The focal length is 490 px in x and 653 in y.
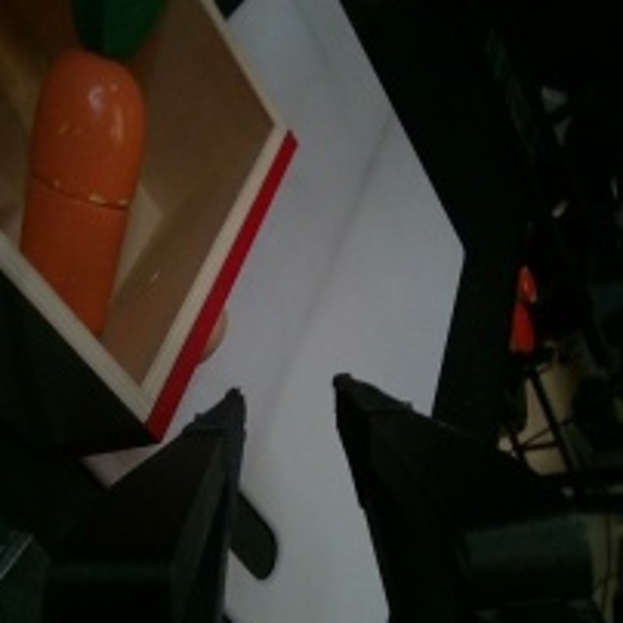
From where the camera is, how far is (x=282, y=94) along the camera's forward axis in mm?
350

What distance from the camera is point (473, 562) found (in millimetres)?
72

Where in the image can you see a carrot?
[78,152]

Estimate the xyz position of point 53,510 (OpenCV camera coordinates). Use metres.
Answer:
(-0.110, 0.064, 0.198)

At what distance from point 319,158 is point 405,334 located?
0.130 metres

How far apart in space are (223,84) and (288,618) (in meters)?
0.215

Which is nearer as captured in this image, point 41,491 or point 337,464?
point 41,491

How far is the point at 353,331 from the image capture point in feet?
1.176

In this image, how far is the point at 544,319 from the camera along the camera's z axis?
1121 mm

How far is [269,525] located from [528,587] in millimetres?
218

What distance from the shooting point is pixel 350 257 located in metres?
0.371

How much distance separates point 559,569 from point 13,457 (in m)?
0.200

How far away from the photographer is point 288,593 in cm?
27.4

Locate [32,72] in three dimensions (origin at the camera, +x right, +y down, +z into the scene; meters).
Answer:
(-0.132, -0.085, 0.221)

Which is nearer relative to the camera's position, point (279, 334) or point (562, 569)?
point (562, 569)

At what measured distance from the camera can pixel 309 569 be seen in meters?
0.289

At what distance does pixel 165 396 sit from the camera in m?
0.142

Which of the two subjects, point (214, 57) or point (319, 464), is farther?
point (319, 464)
